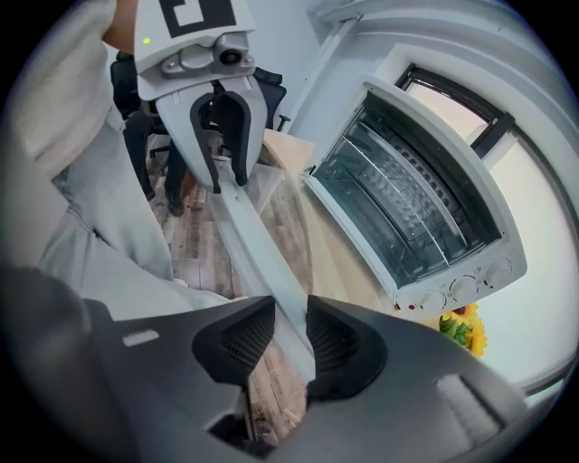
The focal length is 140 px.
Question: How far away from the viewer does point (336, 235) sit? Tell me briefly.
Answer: Close to 28.8 cm.

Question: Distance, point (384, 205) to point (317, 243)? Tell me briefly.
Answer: It comes to 32.9 cm.

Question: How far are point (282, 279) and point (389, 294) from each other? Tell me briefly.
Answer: The distance is about 25.8 cm.

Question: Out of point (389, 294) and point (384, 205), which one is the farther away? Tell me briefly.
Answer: Point (384, 205) is further away.

